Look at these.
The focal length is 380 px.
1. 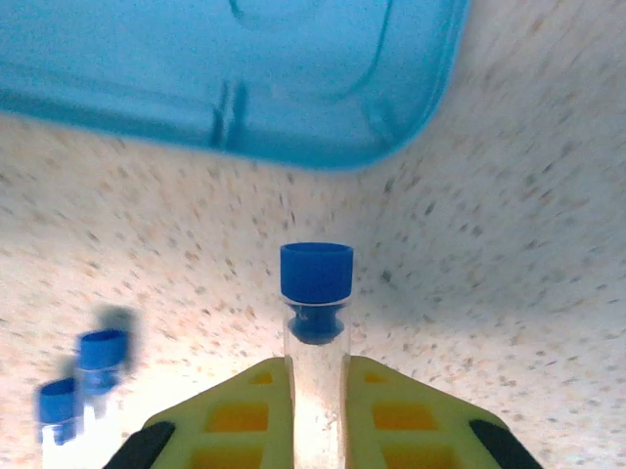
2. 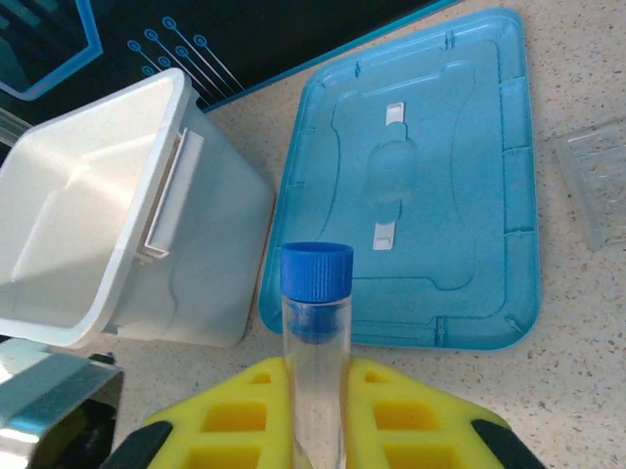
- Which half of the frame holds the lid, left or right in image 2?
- right
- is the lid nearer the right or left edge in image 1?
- left
